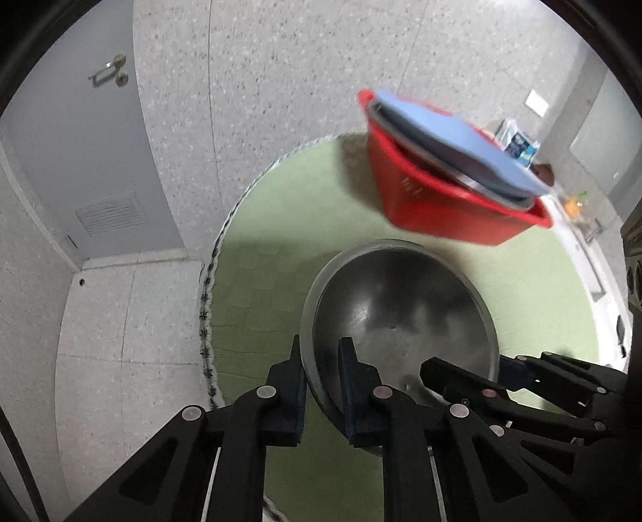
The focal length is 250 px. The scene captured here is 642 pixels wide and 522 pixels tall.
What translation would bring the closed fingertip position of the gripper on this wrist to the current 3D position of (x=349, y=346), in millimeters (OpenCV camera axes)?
(14, -3, -24)

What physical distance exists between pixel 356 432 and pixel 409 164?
17.5 centimetres

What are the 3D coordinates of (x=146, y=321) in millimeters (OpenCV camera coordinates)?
(-890, 251, 1077)

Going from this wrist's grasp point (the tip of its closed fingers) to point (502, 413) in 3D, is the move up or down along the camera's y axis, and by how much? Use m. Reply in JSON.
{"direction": "down", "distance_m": 0.024}

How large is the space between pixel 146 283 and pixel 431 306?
4.737 feet

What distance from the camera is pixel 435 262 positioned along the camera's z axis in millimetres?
152

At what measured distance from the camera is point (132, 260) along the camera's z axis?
3.929 ft

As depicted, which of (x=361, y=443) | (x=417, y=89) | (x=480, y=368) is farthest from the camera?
(x=417, y=89)

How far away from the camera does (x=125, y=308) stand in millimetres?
1067

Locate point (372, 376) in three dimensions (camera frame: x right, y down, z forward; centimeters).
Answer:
(2.0, 3.8, 8.5)

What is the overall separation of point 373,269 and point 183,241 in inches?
47.45

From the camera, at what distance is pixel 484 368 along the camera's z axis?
12.1cm

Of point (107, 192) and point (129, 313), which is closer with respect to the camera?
point (107, 192)

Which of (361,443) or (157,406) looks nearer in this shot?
(361,443)

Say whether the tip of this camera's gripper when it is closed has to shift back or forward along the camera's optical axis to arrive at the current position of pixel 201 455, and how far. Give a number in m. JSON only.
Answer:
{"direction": "back", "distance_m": 0.079}

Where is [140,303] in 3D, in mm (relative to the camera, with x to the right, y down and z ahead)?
(-954, 163, 1109)

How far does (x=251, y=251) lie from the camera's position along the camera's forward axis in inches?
8.04

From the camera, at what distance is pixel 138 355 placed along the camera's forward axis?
3.220 feet

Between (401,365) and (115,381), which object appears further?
(115,381)

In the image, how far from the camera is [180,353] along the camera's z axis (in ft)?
3.49

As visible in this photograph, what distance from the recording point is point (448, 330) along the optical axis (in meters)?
0.15

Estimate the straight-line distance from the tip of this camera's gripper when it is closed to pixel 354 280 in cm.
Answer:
4.1

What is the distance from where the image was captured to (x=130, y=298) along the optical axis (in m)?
1.11

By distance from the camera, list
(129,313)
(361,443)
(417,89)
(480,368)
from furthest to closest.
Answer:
(129,313), (417,89), (480,368), (361,443)

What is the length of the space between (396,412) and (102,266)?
170.5cm

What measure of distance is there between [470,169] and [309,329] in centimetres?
17.1

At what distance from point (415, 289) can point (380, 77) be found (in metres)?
0.81
